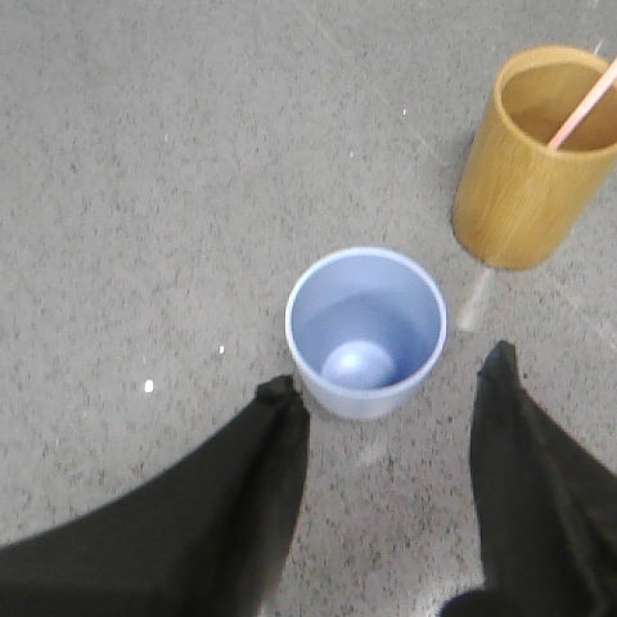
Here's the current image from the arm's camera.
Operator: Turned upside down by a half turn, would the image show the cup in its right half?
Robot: no
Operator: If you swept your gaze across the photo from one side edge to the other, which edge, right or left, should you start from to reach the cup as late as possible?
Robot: left
